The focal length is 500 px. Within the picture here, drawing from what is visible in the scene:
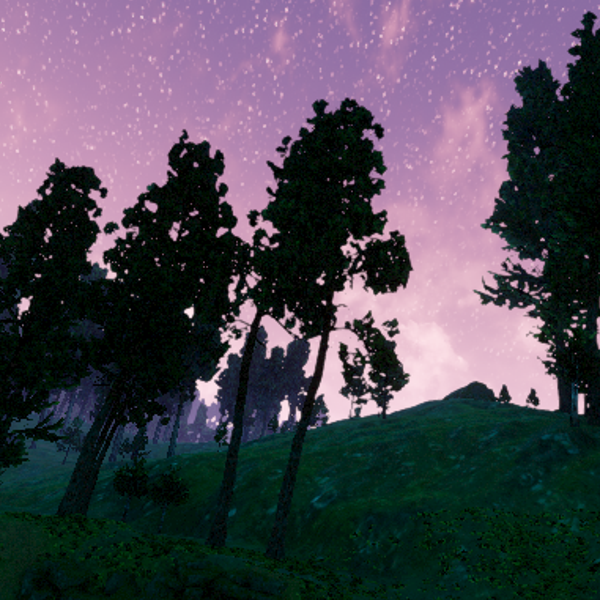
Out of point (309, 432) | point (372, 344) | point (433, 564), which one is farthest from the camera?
point (309, 432)

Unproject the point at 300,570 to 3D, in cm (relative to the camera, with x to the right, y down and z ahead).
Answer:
(12, 1490, 2924)

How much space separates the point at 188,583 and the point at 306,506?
18405 millimetres

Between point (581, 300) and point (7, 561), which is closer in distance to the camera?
point (7, 561)

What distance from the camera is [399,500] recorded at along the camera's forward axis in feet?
127

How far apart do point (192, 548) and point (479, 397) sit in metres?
56.7

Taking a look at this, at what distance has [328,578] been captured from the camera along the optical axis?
29.9 metres

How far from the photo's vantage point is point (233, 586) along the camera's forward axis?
24.9 meters

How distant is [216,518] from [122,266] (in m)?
18.8

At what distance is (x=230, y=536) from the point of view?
136ft

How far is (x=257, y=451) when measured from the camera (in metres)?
65.6

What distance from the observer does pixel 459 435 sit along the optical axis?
51133 mm

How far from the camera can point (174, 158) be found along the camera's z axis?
4407cm

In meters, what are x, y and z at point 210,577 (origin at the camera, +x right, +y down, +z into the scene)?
(-4.21, 13.21, 25.59)

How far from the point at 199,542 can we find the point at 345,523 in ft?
33.7

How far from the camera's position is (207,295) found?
122 feet

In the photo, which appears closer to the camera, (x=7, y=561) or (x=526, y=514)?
(x=7, y=561)

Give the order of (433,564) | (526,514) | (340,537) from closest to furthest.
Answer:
1. (433,564)
2. (526,514)
3. (340,537)

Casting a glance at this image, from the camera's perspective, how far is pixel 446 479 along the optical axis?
42424 mm

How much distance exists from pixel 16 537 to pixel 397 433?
122 ft

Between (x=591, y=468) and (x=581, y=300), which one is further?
(x=581, y=300)

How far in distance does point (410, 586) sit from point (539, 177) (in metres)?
65.8

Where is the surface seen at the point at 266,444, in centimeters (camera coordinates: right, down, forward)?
(-418, 1920, 6980)
